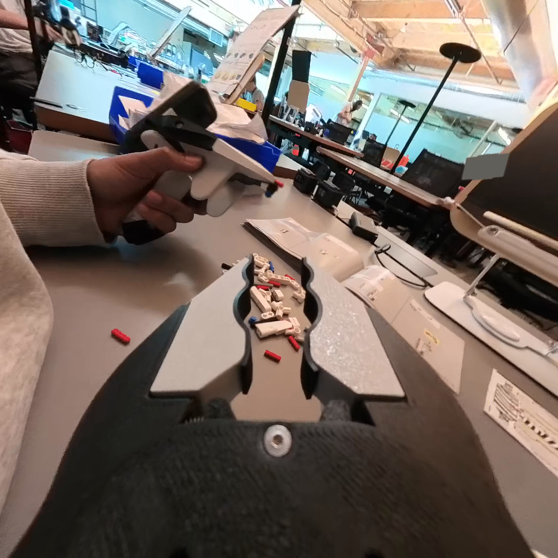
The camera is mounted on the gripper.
### What's the difference between how far the spot at pixel (x=269, y=183) is and how far the red pin at (x=120, y=335) is from the camera in cm?
4.4

### Length of the straight line joining the red pin at (x=120, y=335) and the spot at pixel (x=269, y=183) in cm?
17.9

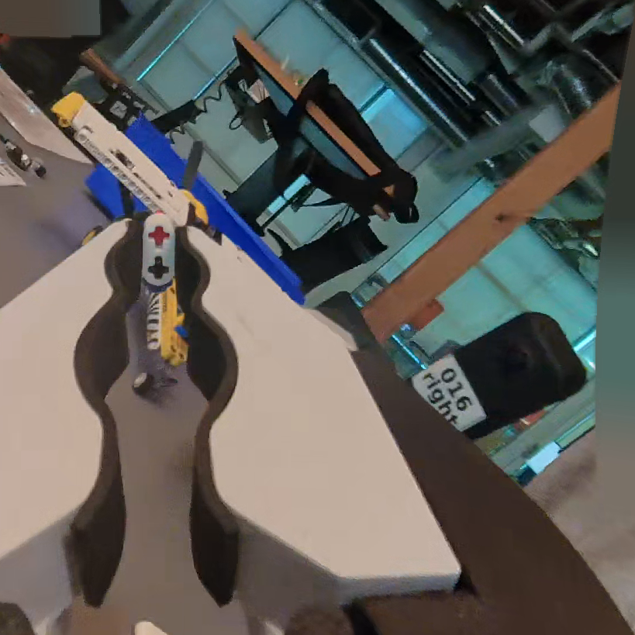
### Length of the straight line joining the spot at pixel (x=79, y=305) and the spot at pixel (x=24, y=136) in cm?
64.3

